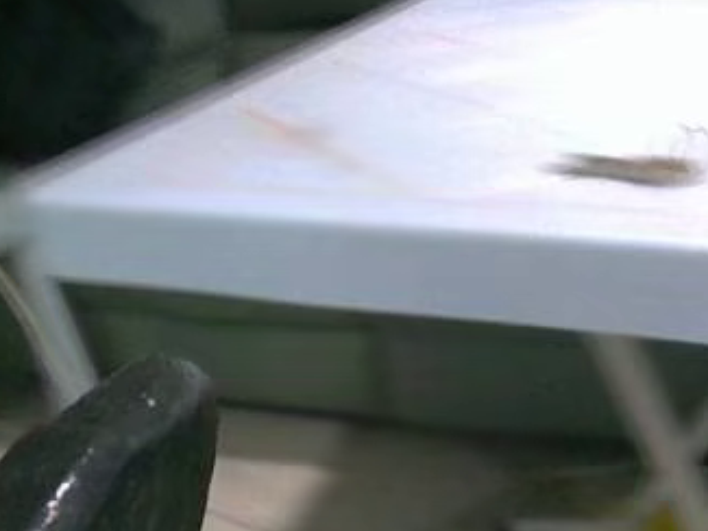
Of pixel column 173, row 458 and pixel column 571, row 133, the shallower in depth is pixel column 173, row 458.
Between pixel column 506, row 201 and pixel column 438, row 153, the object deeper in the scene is pixel column 438, row 153.
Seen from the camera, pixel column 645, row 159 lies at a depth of 426mm.
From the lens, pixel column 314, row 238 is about 397mm away.
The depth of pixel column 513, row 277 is 368mm.
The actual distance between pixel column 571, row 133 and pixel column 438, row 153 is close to 75mm.
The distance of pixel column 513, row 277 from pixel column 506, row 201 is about 38mm.
